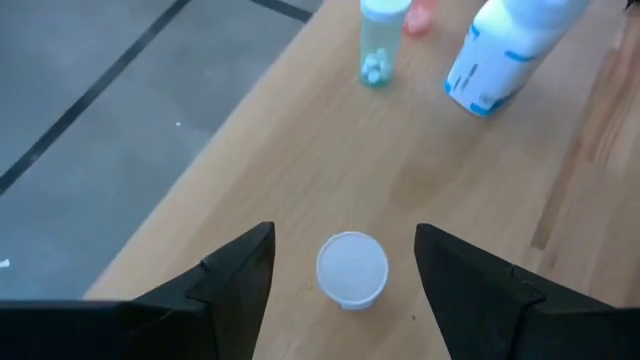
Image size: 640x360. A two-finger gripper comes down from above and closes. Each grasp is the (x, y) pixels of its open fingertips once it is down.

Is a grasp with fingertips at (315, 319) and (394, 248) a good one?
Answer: Yes

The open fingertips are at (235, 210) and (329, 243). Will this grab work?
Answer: No

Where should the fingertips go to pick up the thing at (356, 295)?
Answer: [[299, 257], [403, 294]]

